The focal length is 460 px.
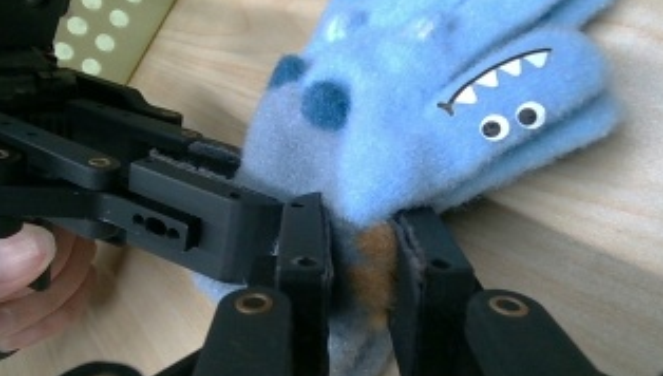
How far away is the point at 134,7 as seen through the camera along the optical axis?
243mm

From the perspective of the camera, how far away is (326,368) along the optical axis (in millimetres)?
78

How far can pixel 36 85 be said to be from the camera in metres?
0.141

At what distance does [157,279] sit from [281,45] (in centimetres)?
10.8

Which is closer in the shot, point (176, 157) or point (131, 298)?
point (176, 157)

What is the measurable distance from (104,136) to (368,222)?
104 millimetres

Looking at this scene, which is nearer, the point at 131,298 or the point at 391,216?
the point at 391,216

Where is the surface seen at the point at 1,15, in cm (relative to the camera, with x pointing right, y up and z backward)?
(-10.3, 5.3, -13.7)

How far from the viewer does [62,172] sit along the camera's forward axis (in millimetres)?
111

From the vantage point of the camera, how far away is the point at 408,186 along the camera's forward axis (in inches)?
3.45

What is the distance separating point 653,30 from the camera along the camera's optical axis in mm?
105

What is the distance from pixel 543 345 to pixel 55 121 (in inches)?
5.96

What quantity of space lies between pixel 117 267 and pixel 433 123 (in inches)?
6.73

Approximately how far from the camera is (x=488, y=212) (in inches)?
4.45

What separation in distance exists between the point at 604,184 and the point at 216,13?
19.1 centimetres

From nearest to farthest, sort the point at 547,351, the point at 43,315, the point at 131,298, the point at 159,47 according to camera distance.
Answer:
the point at 547,351, the point at 43,315, the point at 131,298, the point at 159,47

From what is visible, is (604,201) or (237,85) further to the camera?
(237,85)

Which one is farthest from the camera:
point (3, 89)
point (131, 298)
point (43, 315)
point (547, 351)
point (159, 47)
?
point (159, 47)

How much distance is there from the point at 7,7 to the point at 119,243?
0.083m

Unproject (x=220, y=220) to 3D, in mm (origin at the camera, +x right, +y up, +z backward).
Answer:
(-26, -8, -108)

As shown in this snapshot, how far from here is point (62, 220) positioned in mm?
117

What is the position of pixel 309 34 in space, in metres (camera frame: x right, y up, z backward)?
(-0.009, 0.059, -0.177)

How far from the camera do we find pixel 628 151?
10.0 centimetres
